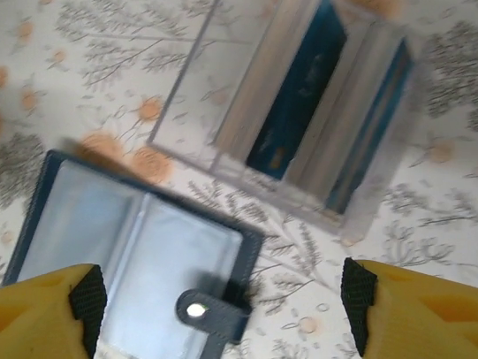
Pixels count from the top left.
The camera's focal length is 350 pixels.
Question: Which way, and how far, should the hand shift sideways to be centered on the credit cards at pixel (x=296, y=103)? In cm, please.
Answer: 3.6 centimetres to the right.

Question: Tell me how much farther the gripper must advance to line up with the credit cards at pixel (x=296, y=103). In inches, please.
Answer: 3.4 inches.

